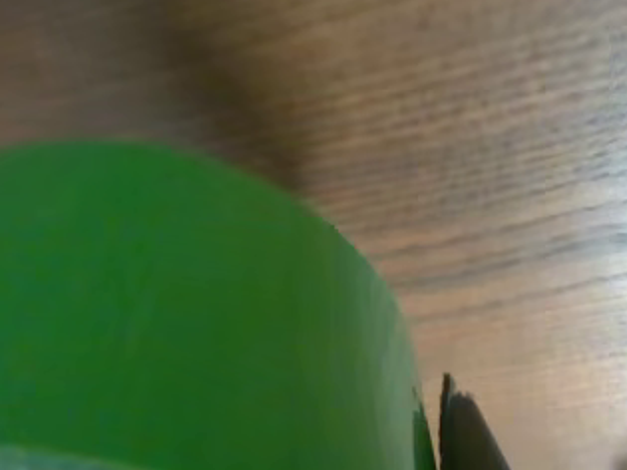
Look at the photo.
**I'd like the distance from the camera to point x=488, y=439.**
7.8 cm.

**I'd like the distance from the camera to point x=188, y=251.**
7.3 cm.

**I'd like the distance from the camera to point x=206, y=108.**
12.5 cm.

